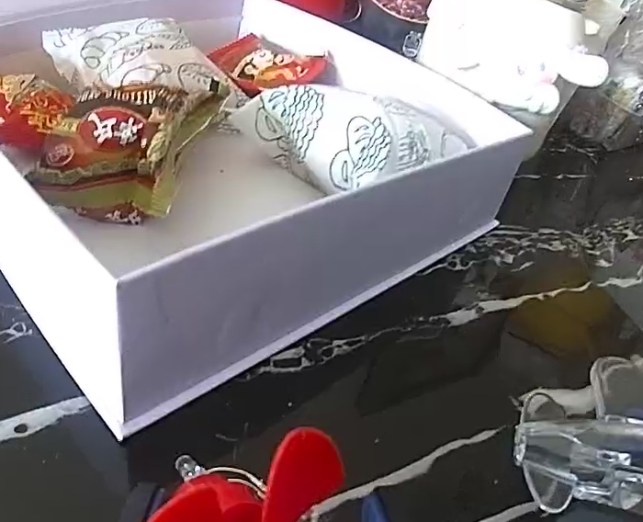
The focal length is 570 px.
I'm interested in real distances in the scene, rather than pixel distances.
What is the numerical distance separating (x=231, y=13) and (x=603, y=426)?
0.34m

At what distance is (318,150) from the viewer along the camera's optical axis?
247 mm

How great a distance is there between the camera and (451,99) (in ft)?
0.95

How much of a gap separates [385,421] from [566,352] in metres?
0.10

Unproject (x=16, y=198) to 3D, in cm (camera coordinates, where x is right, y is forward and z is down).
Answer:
(-8.9, 14.9, -2.1)

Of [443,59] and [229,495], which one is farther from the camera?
[443,59]

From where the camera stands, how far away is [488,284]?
25.6cm

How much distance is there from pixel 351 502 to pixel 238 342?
6.0 centimetres

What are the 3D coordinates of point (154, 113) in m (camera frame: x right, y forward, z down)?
(-0.060, 0.199, -0.056)

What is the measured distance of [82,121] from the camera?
197 millimetres

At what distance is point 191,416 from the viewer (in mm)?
166

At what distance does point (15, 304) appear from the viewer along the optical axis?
0.18 m

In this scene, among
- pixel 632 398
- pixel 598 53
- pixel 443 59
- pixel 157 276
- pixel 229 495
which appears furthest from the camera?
pixel 598 53

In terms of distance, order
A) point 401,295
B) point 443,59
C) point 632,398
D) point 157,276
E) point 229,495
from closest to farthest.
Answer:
point 229,495, point 157,276, point 632,398, point 401,295, point 443,59

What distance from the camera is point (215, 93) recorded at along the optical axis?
0.26 metres

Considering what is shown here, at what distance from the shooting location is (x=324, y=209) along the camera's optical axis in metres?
0.17

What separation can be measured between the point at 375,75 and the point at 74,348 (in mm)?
235

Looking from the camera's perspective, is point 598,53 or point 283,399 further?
point 598,53

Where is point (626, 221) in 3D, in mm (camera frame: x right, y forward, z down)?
(216, 360, -34)

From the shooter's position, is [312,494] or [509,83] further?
[509,83]

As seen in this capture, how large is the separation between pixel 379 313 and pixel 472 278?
59mm

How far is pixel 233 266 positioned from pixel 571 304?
0.614 feet

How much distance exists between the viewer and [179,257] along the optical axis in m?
0.13
